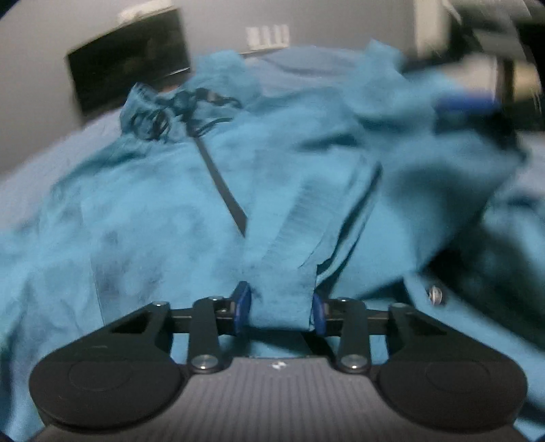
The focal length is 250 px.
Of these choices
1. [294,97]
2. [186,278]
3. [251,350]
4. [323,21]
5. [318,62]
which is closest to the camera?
[251,350]

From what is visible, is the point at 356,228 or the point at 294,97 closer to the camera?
the point at 356,228

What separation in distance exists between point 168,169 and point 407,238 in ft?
0.918

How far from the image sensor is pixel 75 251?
19.5 centimetres

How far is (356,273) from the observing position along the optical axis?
15.0 cm

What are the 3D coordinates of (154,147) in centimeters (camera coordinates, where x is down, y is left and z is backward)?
(-13.0, 18.5, -33.6)

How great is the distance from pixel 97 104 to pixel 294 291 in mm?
1928

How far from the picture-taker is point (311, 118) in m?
0.345

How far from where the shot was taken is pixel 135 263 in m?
0.191

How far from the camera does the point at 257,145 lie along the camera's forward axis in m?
0.316

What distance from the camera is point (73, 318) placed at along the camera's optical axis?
149mm

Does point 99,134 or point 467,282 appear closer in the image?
point 467,282

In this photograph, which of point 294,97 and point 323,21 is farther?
point 323,21

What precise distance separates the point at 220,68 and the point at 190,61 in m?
1.525

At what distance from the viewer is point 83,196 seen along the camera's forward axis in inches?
10.11

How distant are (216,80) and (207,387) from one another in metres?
0.478

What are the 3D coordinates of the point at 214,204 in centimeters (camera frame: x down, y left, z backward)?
(-2.9, 6.1, -24.4)

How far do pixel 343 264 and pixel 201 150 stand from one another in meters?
0.263

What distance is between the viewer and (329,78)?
0.511 meters

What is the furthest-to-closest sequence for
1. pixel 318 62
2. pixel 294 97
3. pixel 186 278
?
pixel 318 62
pixel 294 97
pixel 186 278

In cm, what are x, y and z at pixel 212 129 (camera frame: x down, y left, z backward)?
(-16.4, 10.1, -36.7)

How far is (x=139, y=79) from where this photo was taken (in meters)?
1.299

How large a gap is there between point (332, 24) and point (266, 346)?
2438 mm
